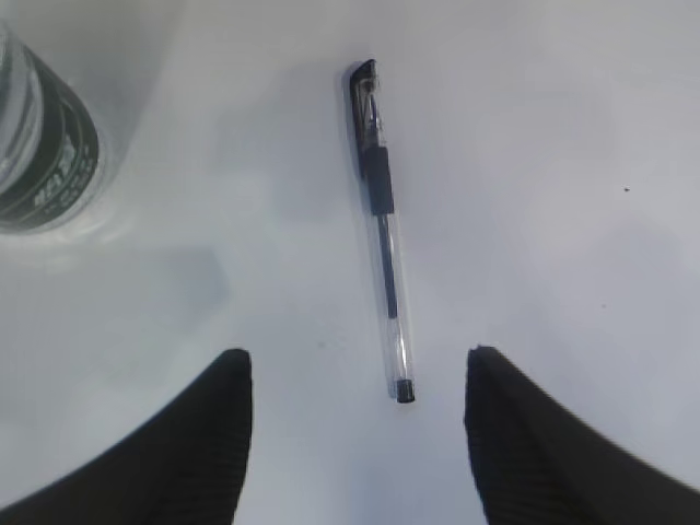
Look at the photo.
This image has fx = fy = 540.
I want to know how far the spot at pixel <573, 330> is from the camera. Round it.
It's roughly 26 centimeters from the lens.

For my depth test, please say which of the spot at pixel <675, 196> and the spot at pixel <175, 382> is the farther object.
The spot at pixel <675, 196> is further.

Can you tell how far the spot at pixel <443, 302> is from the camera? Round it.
About 24 centimeters.

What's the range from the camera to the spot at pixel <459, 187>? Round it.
25 centimeters.

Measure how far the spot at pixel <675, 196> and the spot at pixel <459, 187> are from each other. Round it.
Close to 11 centimeters.

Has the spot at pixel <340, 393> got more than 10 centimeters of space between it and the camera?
yes

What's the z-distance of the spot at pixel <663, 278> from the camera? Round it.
About 27 centimeters.

